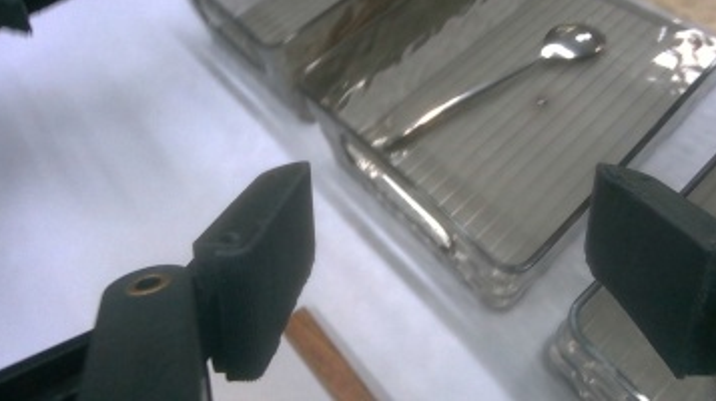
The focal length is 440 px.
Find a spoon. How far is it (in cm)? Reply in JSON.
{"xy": [574, 41], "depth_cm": 32.1}
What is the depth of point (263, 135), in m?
0.314
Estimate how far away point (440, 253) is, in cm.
23.3
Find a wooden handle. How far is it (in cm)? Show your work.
Pixel: (329, 365)
Edges: (313, 370), (339, 351)
Size in the image = √((339 − 313)² + (370 − 351)²) = 32 px
Real size ≈ 1.6 cm
Depth = focal length × real size / size in the image = 440 × 1.6 / 32 = 22.0 cm
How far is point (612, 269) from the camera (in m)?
0.090
